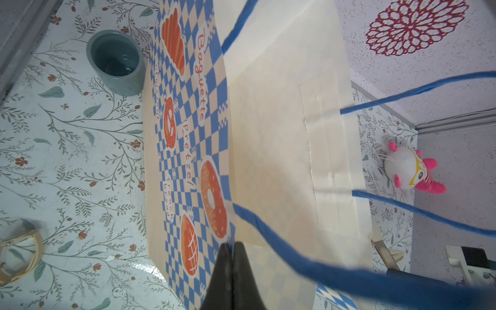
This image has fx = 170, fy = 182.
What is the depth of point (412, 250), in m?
0.64
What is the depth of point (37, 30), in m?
0.30
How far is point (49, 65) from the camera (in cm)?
30.4
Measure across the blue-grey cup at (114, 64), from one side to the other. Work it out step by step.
Actual span: about 7.7 cm
Edge pixels: (98, 76), (139, 47)
Apparent span = sqrt((139 - 98)^2 + (76 - 47)^2) = 50 px
